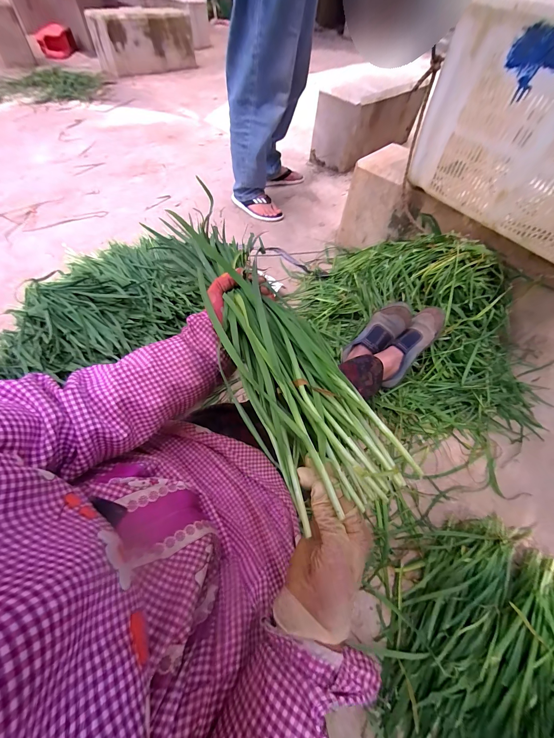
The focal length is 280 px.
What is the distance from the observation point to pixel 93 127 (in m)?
1.578

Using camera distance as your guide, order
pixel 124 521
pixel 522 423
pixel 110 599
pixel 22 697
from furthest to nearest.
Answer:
pixel 522 423 > pixel 124 521 > pixel 110 599 > pixel 22 697

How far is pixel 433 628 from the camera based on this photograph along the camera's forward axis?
0.504 meters

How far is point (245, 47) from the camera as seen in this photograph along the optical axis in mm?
812

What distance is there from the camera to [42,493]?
8.78 inches

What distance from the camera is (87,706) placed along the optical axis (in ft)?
0.504

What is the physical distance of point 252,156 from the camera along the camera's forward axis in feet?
3.374

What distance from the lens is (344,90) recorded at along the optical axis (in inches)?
48.44

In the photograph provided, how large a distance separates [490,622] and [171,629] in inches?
22.97

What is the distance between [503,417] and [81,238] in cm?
153.1

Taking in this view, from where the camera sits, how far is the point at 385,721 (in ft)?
1.495

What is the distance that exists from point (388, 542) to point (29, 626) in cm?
63.3

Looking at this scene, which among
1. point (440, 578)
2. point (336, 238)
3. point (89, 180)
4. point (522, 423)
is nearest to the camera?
point (440, 578)

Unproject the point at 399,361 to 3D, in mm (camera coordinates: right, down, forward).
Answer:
(309, -19, 708)

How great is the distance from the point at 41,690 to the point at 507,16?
1.020 meters

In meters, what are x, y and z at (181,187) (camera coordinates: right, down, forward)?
(-0.435, -0.829, 1.280)

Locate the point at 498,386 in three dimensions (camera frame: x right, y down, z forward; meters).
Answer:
(0.610, 0.047, 0.774)

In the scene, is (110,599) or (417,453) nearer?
(110,599)

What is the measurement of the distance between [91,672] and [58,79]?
286.5 centimetres

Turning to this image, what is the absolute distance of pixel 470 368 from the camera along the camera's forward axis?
744 mm

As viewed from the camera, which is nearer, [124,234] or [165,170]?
[124,234]

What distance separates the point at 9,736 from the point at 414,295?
91.9 cm
